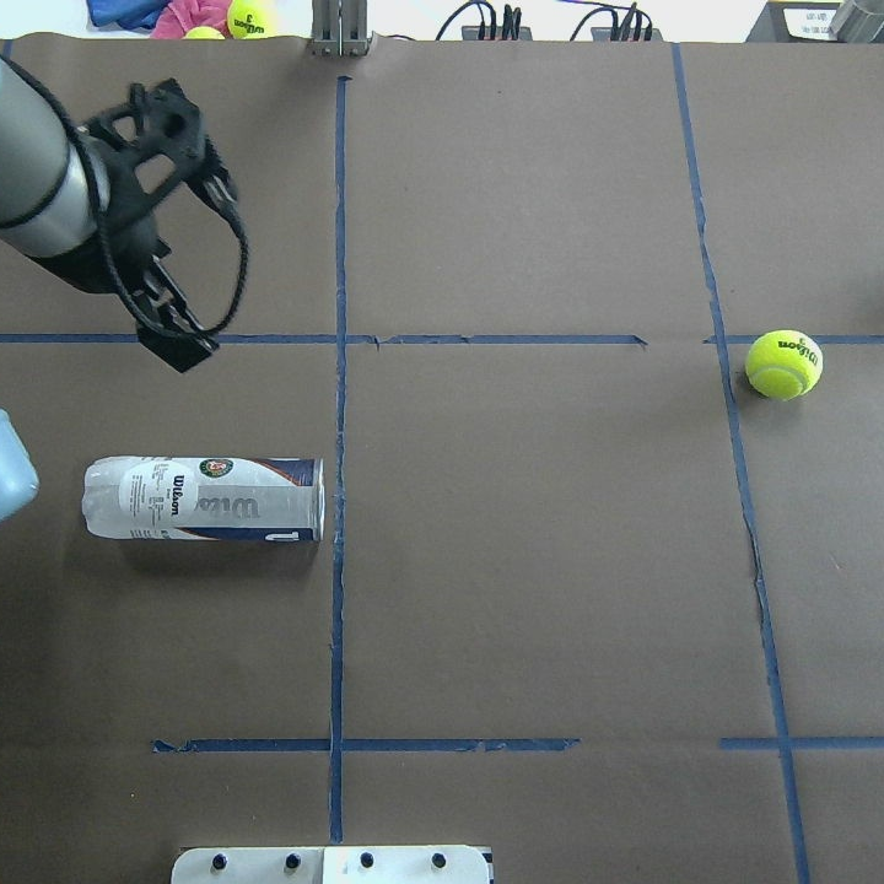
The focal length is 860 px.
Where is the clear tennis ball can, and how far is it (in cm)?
(125, 496), 76.2 cm
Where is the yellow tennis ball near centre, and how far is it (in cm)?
(785, 364), 82.4 cm
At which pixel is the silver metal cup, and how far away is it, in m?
(857, 21), 1.077 m
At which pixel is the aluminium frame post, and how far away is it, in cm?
(338, 27), 99.0 cm
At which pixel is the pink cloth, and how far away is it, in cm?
(178, 17), 115.8 cm
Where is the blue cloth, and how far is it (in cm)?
(140, 15), 117.2 cm
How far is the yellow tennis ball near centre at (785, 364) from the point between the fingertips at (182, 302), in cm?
56.9
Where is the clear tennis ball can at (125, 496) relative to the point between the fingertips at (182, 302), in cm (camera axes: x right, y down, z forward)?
-6.8, 15.8, 8.9
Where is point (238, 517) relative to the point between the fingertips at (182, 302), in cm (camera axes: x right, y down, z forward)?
2.9, 17.8, 10.9
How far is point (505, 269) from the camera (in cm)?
93.1
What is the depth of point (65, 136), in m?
0.461
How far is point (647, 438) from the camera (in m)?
0.862
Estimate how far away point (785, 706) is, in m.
0.769
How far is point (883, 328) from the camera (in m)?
0.904
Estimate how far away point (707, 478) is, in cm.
85.1
